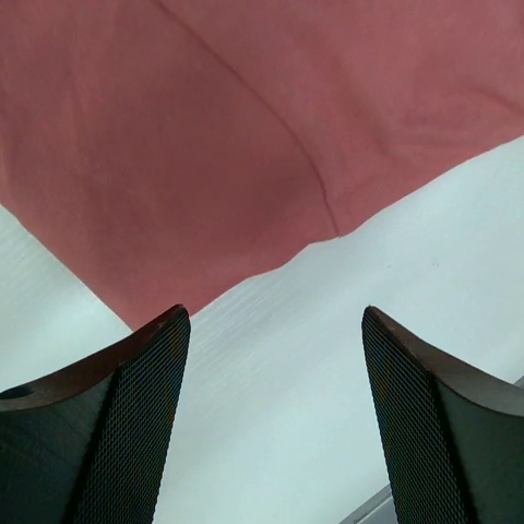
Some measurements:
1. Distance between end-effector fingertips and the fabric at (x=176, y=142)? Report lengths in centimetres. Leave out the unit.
8.3
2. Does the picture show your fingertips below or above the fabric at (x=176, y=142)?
below
